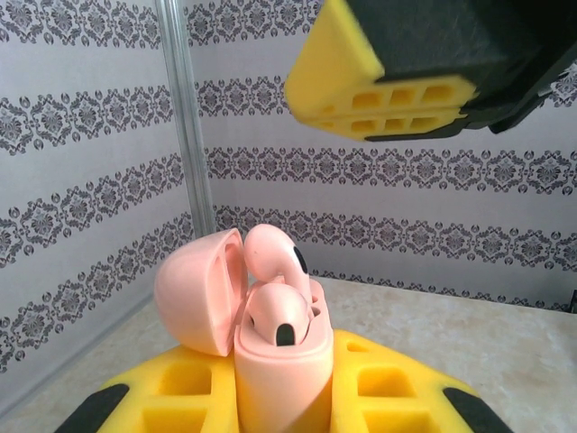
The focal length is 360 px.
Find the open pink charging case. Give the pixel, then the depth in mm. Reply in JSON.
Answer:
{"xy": [281, 383], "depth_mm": 63}

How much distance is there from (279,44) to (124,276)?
50.2cm

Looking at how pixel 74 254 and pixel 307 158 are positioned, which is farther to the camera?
pixel 307 158

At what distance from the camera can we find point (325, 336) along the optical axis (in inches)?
2.74

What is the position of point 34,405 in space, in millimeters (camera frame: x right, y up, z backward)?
(-322, -241, -455)

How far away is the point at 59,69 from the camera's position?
50.4 cm

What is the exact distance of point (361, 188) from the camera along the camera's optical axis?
2.202ft

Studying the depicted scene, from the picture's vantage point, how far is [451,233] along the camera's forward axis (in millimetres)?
636

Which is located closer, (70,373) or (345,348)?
(345,348)

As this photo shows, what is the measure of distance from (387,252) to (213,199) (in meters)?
0.399

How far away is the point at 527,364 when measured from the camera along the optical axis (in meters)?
0.458

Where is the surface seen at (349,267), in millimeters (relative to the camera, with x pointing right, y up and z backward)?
(140, -100, -744)

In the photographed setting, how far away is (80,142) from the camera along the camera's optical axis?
1.784ft

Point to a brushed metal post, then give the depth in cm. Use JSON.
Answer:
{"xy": [185, 117], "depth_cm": 73.5}

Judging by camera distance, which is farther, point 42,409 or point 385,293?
point 385,293

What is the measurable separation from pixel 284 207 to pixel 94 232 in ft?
1.184

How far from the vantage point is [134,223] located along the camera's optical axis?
2.160ft

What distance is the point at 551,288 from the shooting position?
604mm

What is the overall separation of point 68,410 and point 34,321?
0.138m
